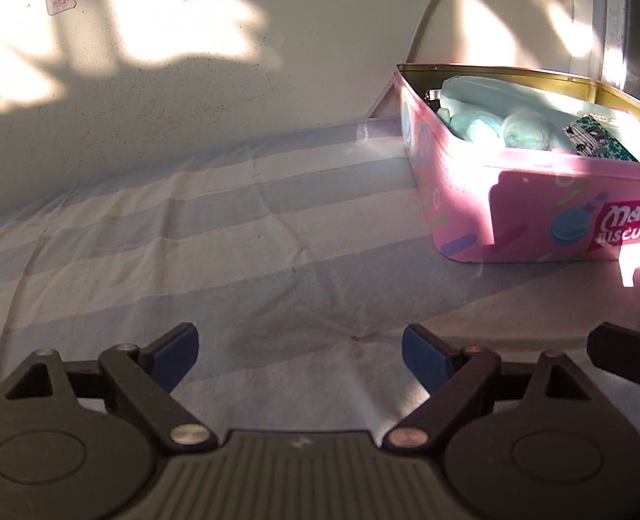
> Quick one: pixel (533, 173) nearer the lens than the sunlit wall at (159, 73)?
Yes
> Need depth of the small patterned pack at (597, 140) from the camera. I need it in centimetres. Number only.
20.7
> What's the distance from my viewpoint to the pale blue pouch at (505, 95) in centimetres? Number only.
27.8
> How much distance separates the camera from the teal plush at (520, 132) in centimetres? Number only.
17.2
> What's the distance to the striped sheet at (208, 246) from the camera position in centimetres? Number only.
23.6
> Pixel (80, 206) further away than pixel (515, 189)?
Yes
